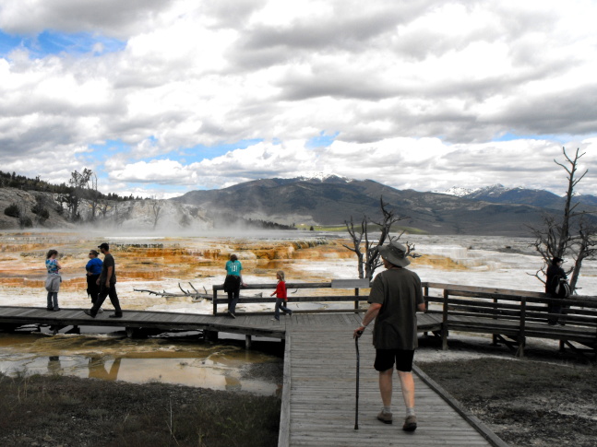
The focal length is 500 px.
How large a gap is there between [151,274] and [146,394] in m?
21.1

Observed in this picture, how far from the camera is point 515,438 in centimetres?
688

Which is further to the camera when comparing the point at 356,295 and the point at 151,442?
the point at 356,295

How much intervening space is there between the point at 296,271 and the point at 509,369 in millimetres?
23043

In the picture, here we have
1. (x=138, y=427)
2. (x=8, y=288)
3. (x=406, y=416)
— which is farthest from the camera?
(x=8, y=288)

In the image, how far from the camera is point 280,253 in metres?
45.1

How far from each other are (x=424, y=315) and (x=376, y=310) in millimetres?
8252

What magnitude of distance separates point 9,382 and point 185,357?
156 inches

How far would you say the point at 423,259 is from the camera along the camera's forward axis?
45.2 m

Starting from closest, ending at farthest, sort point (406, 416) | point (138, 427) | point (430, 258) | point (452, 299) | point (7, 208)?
point (406, 416) → point (138, 427) → point (452, 299) → point (430, 258) → point (7, 208)

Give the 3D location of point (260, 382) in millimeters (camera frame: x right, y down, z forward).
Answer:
(-758, 3181, 10014)

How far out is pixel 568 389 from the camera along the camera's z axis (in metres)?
9.06

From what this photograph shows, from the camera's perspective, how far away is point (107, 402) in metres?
7.89

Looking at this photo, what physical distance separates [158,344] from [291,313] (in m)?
3.59

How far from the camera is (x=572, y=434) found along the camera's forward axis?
7.00m

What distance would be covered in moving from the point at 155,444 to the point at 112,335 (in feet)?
27.7

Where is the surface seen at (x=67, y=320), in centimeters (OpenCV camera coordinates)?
(-595, 250, 1289)

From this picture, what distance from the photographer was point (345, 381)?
764cm

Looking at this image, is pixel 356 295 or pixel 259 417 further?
pixel 356 295

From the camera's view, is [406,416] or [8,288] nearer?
[406,416]

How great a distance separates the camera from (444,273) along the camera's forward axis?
34.1m

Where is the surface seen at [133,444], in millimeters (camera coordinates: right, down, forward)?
(-2060, 2762, 6232)

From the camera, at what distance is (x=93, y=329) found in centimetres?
1536
